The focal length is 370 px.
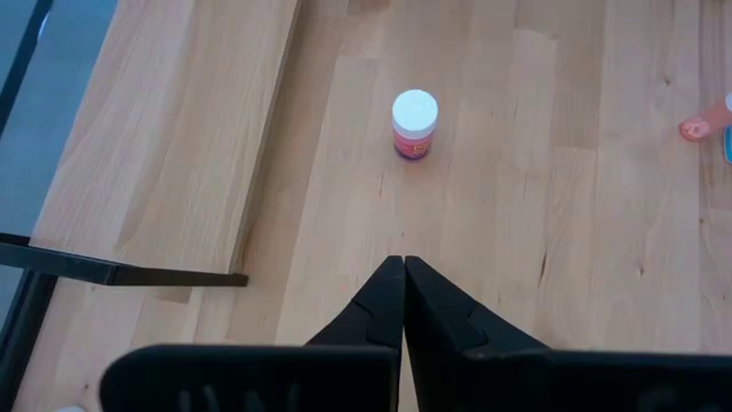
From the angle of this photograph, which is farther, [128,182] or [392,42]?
[392,42]

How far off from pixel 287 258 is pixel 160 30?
0.910 ft

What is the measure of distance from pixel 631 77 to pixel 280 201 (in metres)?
0.391

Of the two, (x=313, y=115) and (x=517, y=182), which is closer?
(x=517, y=182)

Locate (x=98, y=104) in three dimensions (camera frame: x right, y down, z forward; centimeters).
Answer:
(-27.6, -10.7, 37.4)

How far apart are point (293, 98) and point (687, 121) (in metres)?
0.406

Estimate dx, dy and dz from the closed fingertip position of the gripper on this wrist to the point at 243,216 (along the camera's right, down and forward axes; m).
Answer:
(-0.126, -0.012, 0.231)

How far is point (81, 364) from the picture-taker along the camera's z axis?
364mm

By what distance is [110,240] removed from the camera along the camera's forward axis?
34.0 cm

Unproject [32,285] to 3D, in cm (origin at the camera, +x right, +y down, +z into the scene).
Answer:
(-33.6, 7.6, 36.6)

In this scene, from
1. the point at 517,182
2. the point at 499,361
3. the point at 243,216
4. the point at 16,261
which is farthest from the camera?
the point at 517,182

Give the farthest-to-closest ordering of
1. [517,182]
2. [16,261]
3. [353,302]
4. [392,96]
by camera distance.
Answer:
[392,96], [517,182], [16,261], [353,302]

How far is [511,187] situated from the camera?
0.369 meters

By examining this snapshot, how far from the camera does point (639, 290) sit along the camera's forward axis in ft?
1.103

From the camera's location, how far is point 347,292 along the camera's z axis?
0.359m

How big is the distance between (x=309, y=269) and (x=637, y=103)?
0.377 meters

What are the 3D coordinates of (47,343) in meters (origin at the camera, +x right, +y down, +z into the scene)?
(-0.325, 0.136, 0.370)

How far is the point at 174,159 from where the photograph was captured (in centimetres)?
35.5

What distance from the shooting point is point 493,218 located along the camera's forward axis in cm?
36.3

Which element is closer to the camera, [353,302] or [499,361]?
[499,361]

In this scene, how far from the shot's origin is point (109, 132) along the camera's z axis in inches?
14.39

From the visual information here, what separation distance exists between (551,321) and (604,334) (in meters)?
0.046

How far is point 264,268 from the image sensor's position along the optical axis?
1.219 ft

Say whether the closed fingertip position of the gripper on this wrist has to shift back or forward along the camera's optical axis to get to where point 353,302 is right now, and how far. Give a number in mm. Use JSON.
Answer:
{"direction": "back", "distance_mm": 36}

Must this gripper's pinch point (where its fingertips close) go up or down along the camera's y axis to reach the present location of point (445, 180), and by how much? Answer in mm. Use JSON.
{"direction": "up", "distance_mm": 49}

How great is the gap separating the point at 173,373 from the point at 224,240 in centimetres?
31.7

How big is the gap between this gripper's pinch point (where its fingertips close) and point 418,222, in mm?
263
